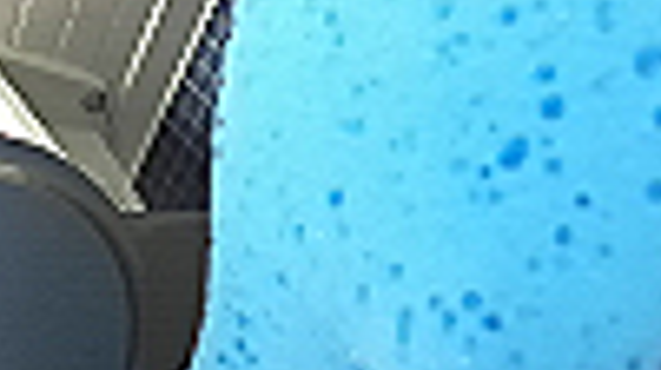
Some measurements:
Question: i need the depth for pixel (16, 307)
I need it in centimetres.
Answer: 17.6 cm

Question: How far back from the lens is pixel (168, 340), in centimetres?
Answer: 24.1 cm

Question: pixel (175, 346) further from lens than pixel (9, 346)
Answer: yep

Question: Distance, pixel (9, 346) to pixel (16, 307), in centimetres?
Answer: 1.2 cm

Question: Please report the distance between the lens and pixel (161, 42). I need it in centimetres.
Answer: 129.8 cm

Question: Quick one: depth of pixel (69, 89), in centimetres?
Answer: 121.5 cm

Question: Give me the range from the camera to pixel (42, 75). I need it in centimetres.
Answer: 116.9 cm

